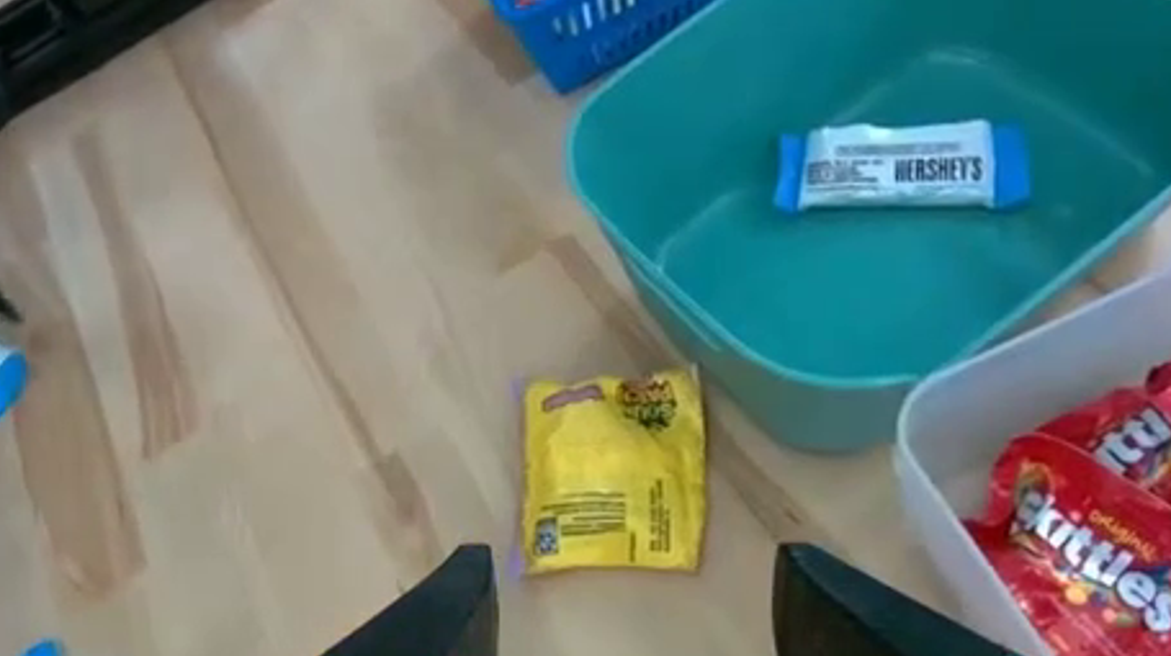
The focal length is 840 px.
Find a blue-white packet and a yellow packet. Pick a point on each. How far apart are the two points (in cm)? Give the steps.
Blue-white packet: at (858, 165), depth ≈ 31.6 cm
Yellow packet: at (613, 428), depth ≈ 29.4 cm
Difference in the image plane ≈ 13.7 cm
Depth difference = 31.6 - 29.4 = 2.2 cm
Total distance = √(difference in the image plane² + depth difference²) = √(13.7² + 2.2²) = 13.9 cm
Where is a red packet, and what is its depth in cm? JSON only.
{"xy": [1143, 598], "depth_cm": 23.1}
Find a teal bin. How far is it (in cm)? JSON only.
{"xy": [819, 302], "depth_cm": 31.4}
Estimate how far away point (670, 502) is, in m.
0.28
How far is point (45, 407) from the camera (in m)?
0.39
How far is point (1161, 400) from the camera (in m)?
0.23
